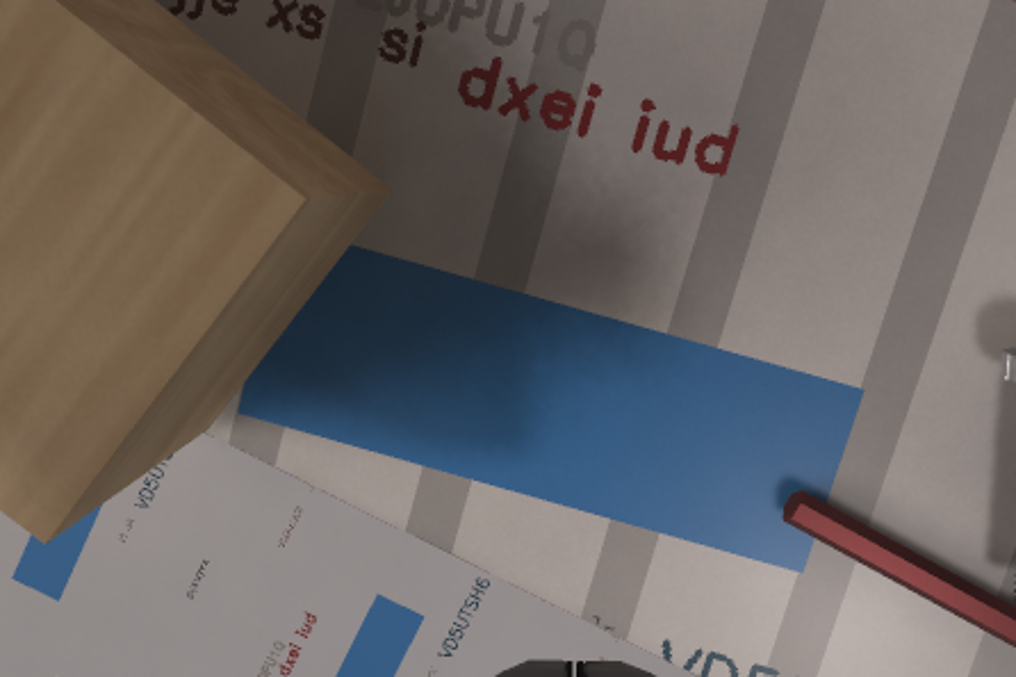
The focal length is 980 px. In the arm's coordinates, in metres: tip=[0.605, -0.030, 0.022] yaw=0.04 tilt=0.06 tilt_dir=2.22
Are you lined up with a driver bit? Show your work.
Driver bit: pixel (1005, 621)
Spot straight below the gripper: (574, 560)
Offset right in the image ≈ 0.073 m
Offset up in the image ≈ -0.007 m
Image right, in the arm's axes = (cos(yaw), sin(yaw)) = (cos(0.04), sin(0.04)) = (0.999, 0.040)
Image up, in the arm's axes = (-sin(yaw), cos(yaw)) = (-0.040, 0.999)
Move = offset right × image right + offset up × image up = 0.073 × (0.999, 0.040) + (-0.007) × (-0.040, 0.999) = (0.073, -0.004) m
Target = tip + move = (0.605, -0.030) + (0.073, -0.004) = (0.678, -0.034) m
Distance to move = √(0.073² + (-0.004)²) = 0.073 m
Lined up (within 0.02 m)? 0.073 ≥ 0.02, so no
